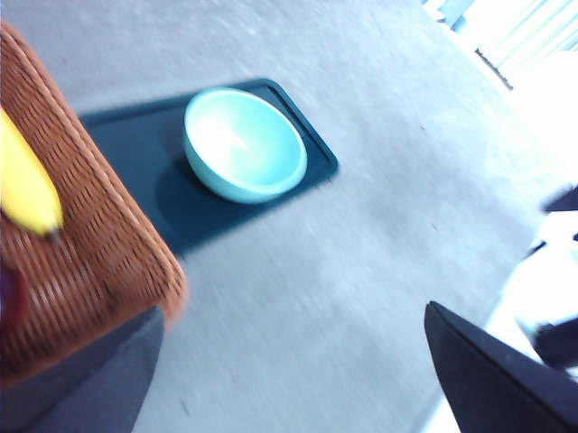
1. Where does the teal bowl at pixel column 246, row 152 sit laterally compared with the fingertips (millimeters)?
left: 56
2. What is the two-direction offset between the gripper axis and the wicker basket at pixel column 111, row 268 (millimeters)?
left: 136 and down: 70
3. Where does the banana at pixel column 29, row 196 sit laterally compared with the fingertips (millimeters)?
left: 179
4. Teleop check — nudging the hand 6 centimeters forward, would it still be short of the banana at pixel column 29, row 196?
Yes
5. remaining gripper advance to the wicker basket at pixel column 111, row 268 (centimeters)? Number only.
16.5
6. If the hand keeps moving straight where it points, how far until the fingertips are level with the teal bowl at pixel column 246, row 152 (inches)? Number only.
13.5
